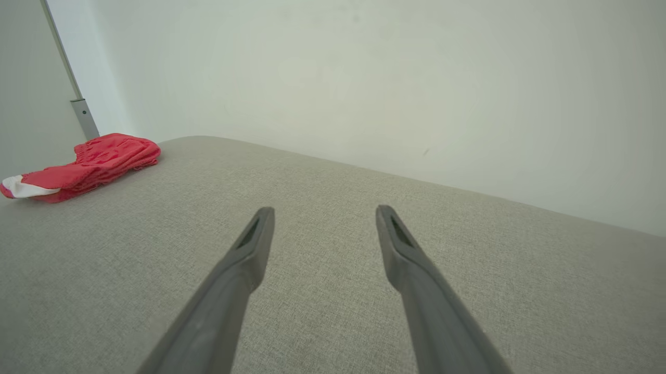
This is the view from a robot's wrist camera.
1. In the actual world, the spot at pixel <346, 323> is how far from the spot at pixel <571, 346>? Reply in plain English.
The distance from the spot at pixel <346, 323> to the spot at pixel <571, 346> is 163 millimeters.
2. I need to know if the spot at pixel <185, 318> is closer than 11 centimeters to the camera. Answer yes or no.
yes
